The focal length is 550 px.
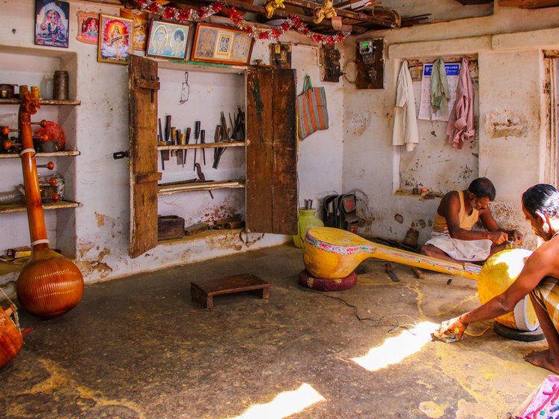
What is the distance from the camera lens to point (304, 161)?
7.77 metres

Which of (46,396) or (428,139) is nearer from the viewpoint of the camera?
(46,396)

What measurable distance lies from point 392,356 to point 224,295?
1.99 meters

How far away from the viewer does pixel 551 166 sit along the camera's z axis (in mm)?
6445

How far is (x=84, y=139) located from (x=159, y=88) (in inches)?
37.5

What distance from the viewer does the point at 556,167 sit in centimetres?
660

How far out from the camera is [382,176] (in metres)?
7.71

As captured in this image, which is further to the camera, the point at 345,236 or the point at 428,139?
the point at 428,139

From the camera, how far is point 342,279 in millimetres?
5575

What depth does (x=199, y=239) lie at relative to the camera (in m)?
6.74

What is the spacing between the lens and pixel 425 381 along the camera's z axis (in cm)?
373

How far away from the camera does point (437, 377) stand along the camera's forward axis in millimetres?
3785

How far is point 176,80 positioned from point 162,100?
0.33 meters

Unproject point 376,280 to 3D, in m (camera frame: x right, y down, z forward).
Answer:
(1.07, 0.78, 6.01)

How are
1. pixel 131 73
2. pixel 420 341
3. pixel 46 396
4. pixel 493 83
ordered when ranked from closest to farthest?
pixel 46 396 < pixel 420 341 < pixel 131 73 < pixel 493 83

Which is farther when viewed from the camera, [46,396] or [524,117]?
[524,117]

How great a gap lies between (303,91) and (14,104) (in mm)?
3681

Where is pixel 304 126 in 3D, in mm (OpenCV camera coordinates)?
(346, -1155, 7643)

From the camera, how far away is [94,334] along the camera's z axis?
4580 millimetres

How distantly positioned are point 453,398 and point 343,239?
7.76 feet

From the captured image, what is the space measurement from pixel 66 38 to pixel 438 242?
14.9ft

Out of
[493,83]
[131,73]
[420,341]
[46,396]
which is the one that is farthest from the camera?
[493,83]

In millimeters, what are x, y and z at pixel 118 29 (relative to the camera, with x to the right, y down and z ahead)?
(-1652, -1849, 5657)
